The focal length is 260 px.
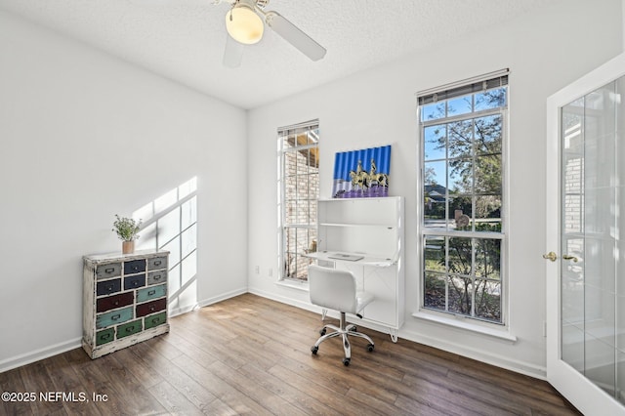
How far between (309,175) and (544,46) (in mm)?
2652

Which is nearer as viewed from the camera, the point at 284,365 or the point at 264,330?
the point at 284,365

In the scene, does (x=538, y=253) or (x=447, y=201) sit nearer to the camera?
(x=538, y=253)

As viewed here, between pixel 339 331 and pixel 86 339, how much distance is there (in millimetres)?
2413

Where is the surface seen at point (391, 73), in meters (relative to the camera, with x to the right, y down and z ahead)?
(0.86, -1.47, 2.87)

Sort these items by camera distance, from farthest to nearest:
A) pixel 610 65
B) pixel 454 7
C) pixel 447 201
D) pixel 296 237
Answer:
1. pixel 296 237
2. pixel 447 201
3. pixel 454 7
4. pixel 610 65

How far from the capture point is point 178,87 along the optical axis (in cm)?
339

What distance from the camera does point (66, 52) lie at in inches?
98.4

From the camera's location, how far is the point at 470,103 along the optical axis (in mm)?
2508

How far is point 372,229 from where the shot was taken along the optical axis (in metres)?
2.98

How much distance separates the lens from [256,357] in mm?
2391

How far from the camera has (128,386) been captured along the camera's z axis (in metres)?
1.99

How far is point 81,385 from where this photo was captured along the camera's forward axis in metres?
2.00

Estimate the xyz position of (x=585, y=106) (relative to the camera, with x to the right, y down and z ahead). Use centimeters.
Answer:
(186, -69, 178)

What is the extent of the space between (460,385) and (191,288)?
317 centimetres

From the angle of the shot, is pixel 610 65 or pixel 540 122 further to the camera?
pixel 540 122

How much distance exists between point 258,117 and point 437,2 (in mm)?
2799

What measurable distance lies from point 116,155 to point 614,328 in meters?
4.35

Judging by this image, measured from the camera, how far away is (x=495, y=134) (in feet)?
7.83

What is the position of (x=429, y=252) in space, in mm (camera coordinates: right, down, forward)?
(1217, 463, 2727)

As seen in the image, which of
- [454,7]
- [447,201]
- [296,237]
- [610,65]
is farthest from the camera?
[296,237]

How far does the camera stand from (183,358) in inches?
93.0

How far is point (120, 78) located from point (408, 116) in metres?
3.15
